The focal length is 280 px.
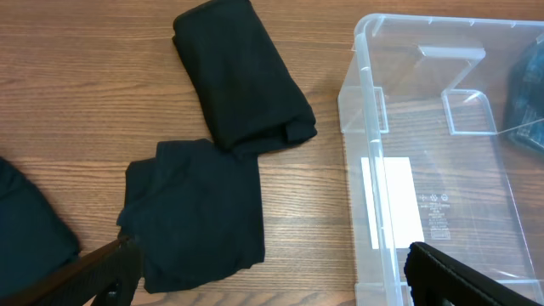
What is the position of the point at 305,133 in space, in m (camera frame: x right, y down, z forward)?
(0.042, -0.027, 0.364)

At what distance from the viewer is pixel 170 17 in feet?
1.481

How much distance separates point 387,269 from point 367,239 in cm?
10.3

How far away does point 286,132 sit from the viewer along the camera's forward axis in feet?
1.181

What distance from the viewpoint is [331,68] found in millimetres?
442

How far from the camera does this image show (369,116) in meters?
0.271

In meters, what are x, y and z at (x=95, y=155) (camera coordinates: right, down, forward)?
(-0.241, 0.002, 0.372)

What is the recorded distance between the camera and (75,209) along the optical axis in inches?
13.73

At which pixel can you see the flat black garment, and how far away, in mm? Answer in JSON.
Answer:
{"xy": [200, 208], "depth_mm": 323}

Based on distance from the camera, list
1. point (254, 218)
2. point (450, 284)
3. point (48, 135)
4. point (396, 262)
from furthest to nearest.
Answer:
point (48, 135) → point (254, 218) → point (396, 262) → point (450, 284)

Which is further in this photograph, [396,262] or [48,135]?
[48,135]

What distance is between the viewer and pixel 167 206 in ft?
1.050

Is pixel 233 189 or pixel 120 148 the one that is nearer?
pixel 233 189

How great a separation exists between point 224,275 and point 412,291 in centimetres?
26.3

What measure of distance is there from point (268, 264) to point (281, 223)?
5.3cm

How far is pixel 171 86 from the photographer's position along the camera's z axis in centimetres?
41.2

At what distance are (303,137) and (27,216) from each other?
0.341 m

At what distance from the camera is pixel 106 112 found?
0.392 meters
